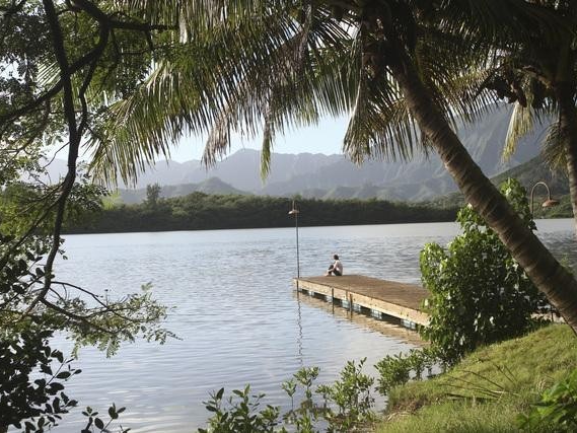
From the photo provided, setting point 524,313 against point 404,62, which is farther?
point 524,313

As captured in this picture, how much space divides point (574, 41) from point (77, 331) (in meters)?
6.33

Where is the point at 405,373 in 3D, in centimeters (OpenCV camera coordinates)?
(171, 231, 955)

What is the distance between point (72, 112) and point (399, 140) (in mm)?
6115

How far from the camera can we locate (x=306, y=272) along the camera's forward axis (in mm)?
33535

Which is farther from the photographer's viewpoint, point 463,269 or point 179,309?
point 179,309

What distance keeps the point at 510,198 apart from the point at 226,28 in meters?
5.14

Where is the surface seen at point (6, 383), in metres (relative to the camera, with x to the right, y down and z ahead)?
(-1.27, 0.75, 2.92)

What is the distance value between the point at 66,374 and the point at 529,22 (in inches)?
187

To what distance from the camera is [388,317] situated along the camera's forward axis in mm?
18105

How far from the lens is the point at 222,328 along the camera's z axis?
1752cm

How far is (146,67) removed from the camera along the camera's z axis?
523cm

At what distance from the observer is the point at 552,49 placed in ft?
20.8

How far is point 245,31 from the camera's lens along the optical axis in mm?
6534

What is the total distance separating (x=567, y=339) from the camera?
7.62 metres

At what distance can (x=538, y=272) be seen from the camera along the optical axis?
15.7 ft

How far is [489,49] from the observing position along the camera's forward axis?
23.1 ft

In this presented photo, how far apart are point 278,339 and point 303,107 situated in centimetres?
843

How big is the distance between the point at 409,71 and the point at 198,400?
286 inches

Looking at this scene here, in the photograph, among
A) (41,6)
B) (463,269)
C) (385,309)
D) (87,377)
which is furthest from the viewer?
(385,309)

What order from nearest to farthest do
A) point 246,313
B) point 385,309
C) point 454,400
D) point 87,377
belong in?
point 454,400, point 87,377, point 385,309, point 246,313

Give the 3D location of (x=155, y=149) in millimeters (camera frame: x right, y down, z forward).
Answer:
(-1467, -739, 7166)
